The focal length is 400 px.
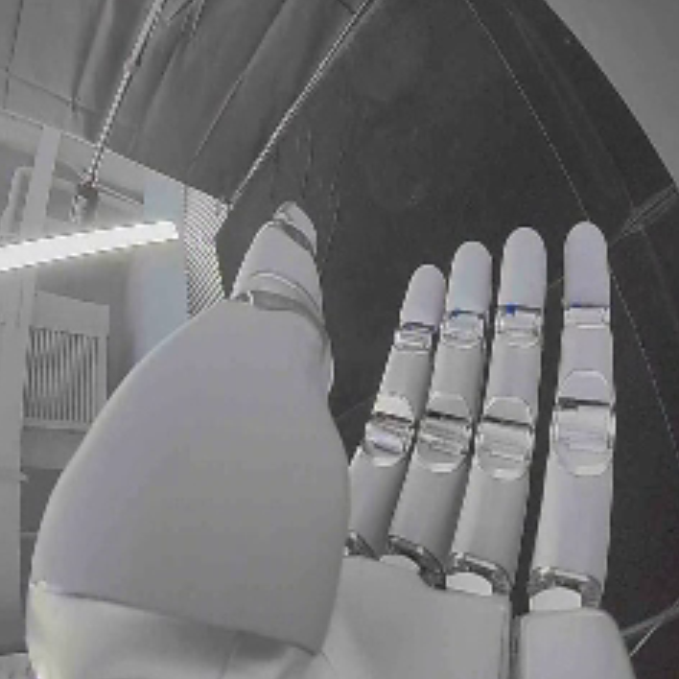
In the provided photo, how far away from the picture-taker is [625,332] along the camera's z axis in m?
0.553

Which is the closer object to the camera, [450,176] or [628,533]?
[628,533]

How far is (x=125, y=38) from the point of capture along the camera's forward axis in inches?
36.52

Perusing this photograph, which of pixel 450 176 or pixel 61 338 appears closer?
pixel 450 176

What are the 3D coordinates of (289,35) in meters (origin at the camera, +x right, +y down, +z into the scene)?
(-0.135, -0.712, 1.020)

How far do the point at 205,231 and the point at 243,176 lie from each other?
0.226 m

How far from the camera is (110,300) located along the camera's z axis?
1893 mm

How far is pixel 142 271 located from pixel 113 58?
3.799 ft

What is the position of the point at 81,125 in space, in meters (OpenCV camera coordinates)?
(-0.862, -0.585, 1.081)

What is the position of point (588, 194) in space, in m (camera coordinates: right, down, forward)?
(0.416, -0.188, 0.572)

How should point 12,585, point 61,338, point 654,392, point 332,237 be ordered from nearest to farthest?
point 654,392 < point 332,237 < point 12,585 < point 61,338

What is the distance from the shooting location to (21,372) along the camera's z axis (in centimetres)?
139.8

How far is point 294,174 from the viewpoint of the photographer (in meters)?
1.002

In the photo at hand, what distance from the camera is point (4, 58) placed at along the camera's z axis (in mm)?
779

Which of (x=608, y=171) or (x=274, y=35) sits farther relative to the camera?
(x=274, y=35)

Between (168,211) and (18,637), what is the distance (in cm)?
176.3

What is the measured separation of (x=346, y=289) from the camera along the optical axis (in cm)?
87.5

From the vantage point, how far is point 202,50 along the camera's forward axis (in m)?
0.998

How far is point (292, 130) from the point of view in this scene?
102.0 centimetres

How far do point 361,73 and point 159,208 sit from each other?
149.2 centimetres

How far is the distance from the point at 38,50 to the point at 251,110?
0.692 m

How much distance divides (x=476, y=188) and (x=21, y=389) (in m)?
1.822

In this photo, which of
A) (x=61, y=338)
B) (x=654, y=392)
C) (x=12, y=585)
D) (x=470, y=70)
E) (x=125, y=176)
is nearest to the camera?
(x=654, y=392)
